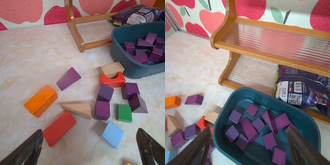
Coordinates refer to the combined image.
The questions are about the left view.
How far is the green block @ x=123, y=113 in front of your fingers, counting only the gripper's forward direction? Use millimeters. 85 mm
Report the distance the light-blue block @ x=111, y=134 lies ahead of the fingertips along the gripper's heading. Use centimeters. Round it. 4 cm
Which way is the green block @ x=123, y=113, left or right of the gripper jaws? Right
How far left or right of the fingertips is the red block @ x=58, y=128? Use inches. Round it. 2 in left
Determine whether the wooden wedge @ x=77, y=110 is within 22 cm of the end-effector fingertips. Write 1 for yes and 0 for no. 1
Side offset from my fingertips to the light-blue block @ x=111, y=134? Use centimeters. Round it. 4 cm right
